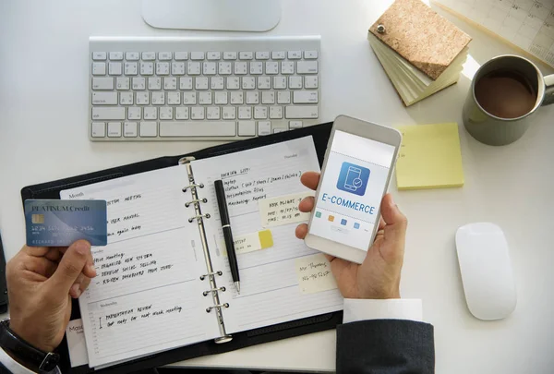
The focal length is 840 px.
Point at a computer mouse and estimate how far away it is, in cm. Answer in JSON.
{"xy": [486, 271], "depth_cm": 93.4}
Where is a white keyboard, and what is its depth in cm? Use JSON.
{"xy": [202, 88], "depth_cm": 99.6}
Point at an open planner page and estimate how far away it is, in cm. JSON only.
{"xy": [145, 270], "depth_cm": 96.1}
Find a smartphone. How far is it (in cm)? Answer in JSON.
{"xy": [353, 187], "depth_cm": 92.1}
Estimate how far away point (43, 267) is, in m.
0.944
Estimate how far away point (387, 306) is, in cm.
92.2
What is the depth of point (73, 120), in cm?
101.0
